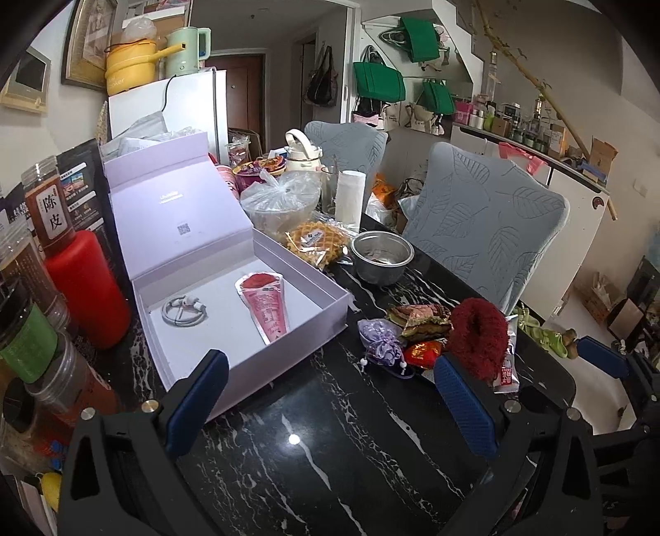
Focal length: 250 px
Report the depth value at the spot at (518, 214). Roughly is fine. Answer in a sentence.
The estimated depth of the spot at (518, 214) from the camera is 481 millimeters.
What's farther from the viewpoint: the pink cone-shaped packet located at (266, 307) or the open lilac box located at (318, 326)? Answer in a sentence.
Looking at the pink cone-shaped packet located at (266, 307) and the open lilac box located at (318, 326), the one further back is the pink cone-shaped packet.
Where along the depth axis is the red packet located at (423, 353), counting from the camera? Roughly is fine. Answer in a sentence.
The camera is separated from the red packet located at (423, 353) by 248 millimeters.
i need the depth for the brocade pouch located at (382, 341)
Roughly is fine. Answer in a sentence.
By my estimate, the brocade pouch located at (382, 341) is 258 millimeters from the camera.
Find the depth of the waffle pack located at (316, 241). Roughly is fine. Answer in a sentence.
Looking through the camera, the waffle pack located at (316, 241) is about 400 millimeters away.
Distance to the spot at (434, 121) exceeds distance to the plastic bag located at (285, 198) by how much? Roughly is fine. Answer in a sentence.
Taking the plastic bag located at (285, 198) as the reference, the spot at (434, 121) is farther away by 1621 millimeters.
